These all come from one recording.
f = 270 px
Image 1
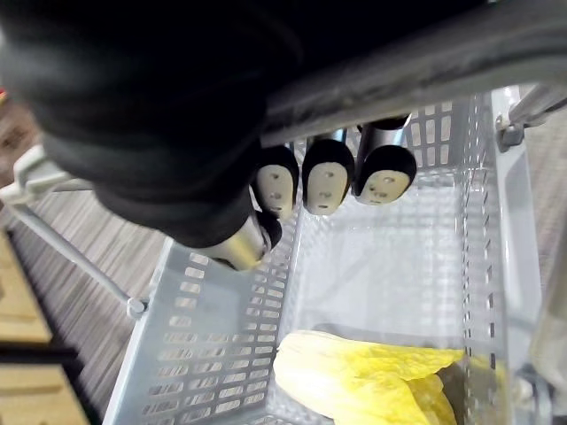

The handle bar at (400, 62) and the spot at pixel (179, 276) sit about 22 centimeters from each other.
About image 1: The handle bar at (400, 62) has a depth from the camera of 5 centimeters.
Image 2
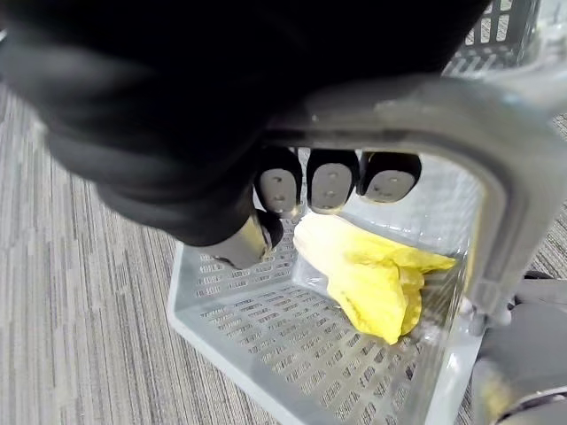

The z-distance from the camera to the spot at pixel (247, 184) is 7 centimeters.
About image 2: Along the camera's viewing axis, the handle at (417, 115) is 5 centimeters out.
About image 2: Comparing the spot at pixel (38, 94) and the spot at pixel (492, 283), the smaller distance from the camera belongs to the spot at pixel (38, 94).
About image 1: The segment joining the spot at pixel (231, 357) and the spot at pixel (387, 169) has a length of 25 centimeters.
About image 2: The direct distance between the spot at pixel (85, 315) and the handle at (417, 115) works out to 100 centimeters.
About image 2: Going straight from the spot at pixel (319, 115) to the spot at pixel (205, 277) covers 27 centimeters.
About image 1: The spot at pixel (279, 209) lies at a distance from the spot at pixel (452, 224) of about 27 centimeters.
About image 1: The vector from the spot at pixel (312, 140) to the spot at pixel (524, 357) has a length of 14 centimeters.
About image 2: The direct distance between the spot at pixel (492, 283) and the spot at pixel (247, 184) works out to 8 centimeters.
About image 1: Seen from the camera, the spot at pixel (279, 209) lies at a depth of 10 centimeters.
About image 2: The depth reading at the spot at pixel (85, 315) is 80 centimeters.
